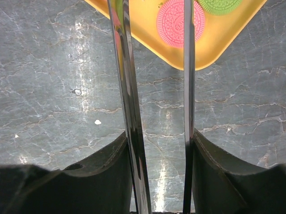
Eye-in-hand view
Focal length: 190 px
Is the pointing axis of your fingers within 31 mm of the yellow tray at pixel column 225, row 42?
no
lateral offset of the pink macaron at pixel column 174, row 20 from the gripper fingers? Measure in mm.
right by 12 mm
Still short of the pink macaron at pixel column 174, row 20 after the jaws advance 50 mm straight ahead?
yes
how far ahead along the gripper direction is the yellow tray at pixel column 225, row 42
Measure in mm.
roughly 82 mm
